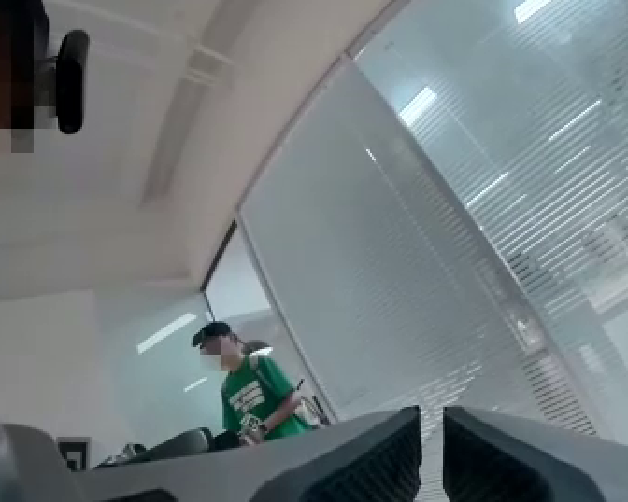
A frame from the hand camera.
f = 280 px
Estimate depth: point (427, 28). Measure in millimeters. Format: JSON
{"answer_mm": 774}
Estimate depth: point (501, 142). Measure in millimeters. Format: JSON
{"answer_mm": 617}
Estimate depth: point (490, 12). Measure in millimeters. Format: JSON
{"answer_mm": 606}
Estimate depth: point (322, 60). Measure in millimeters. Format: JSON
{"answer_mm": 1132}
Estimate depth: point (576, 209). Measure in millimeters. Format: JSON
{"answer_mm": 476}
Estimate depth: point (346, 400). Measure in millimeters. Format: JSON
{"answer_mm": 1121}
